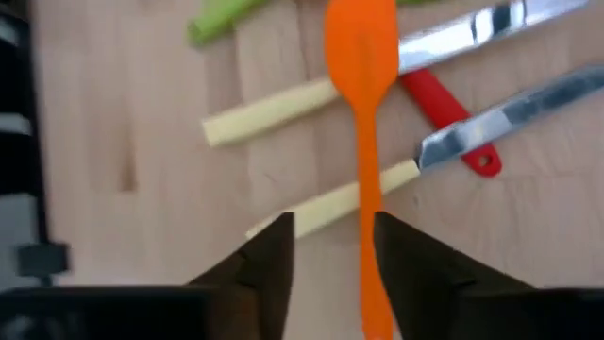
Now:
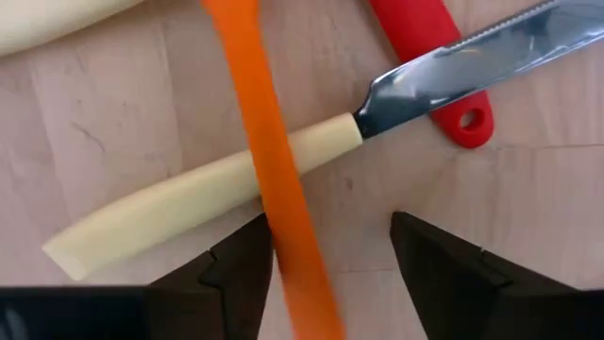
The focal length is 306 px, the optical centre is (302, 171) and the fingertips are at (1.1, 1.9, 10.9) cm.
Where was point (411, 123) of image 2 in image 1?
[450, 164]
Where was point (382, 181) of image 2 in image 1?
[436, 199]
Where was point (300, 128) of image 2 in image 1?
[384, 170]
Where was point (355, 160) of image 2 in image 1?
[418, 186]
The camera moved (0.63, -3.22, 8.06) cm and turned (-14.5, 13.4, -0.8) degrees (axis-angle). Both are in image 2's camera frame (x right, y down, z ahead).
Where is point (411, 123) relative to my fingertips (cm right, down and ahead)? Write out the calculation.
Same point in image 1: (450, 164)
Lens distortion: small
Without the rotation = (450, 164) rotated by (14.5, -13.4, 0.8) degrees = (373, 89)
Disparity in x = 373 - 411 = -38 px
Pixels from centre = 373 - 302 = 71 px
Depth = (focal length · move right - pixels from centre · move ahead) / disparity = (306 · 0.63 - 71 · 8.06) / (-38) = (192.78 - 572.26) / (-38) = -379.48 / (-38) = 10.0 cm
Right of the camera = (x - centre x) · depth / focal length = (411 - 302) · 10.0 / 306 = 3.6 cm
Down from the camera = (y - centre y) · depth / focal length = (123 - 171) · 10.0 / 306 = -1.6 cm
From the fingertips = (right, down, depth) - fingertips = (3.6, -1.6, 10.0) - (1.1, 1.9, 10.9) = (2.5, -3.5, -0.9) cm
Between the fingers? no
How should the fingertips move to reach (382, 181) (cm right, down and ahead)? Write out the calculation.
Same point in image 1: (436, 199)
Lens distortion: small
Without the rotation = (436, 199) rotated by (14.5, -13.4, 0.8) degrees = (358, 123)
Disparity in y = 123 - 181 = -58 px
Pixels from centre = 123 - 171 = -48 px
Depth = (focal length · move down - pixels from centre · move ahead) / disparity = (306 · (-3.22) - (-48) · 8.06) / (-58) = (-985.32 - (-386.88)) / (-58) = -598.44 / (-58) = 10.3 cm
Right of the camera = (x - centre x) · depth / focal length = (382 - 302) · 10.3 / 306 = 2.7 cm
Down from the camera = (y - centre y) · depth / focal length = (181 - 171) · 10.3 / 306 = 0.3 cm
From the fingertips = (right, down, depth) - fingertips = (2.7, 0.3, 10.3) - (1.1, 1.9, 10.9) = (1.6, -1.6, -0.6) cm
Between the fingers? maybe
